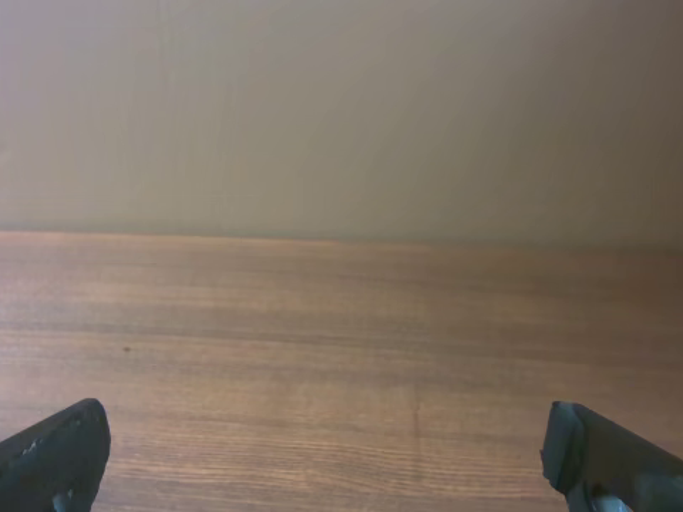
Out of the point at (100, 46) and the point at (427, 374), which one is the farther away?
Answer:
The point at (100, 46).
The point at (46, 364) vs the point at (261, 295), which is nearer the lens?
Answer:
The point at (46, 364).
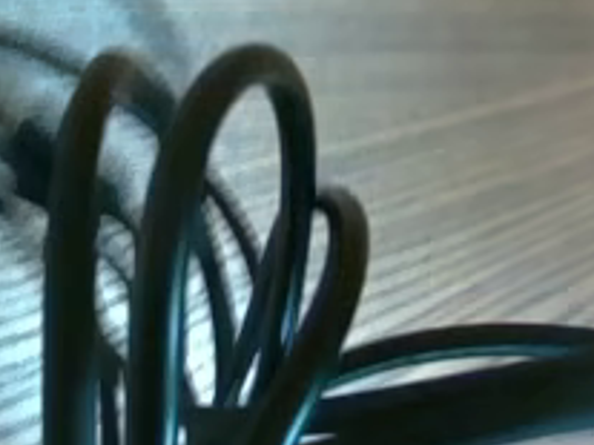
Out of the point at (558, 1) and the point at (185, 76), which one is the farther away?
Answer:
The point at (558, 1).
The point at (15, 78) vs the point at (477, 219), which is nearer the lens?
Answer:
The point at (15, 78).
